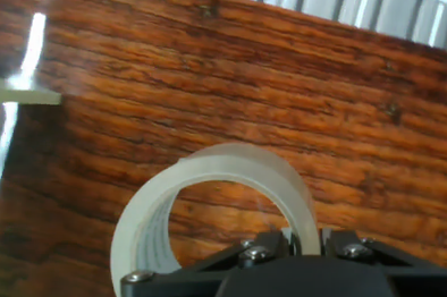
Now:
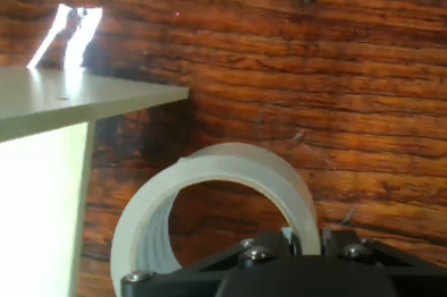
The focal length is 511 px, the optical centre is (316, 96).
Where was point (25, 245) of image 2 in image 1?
out of view
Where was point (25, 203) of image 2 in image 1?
out of view
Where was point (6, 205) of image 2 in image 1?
out of view
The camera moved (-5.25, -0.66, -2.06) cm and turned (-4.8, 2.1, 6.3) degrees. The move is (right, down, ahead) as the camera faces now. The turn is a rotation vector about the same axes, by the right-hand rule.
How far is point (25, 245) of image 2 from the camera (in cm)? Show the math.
Same point in image 1: out of view, so can't triangulate
Estimated depth ≈ 31.7 cm
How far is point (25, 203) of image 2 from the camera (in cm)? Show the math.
Same point in image 1: out of view, so can't triangulate
Estimated depth ≈ 31.6 cm
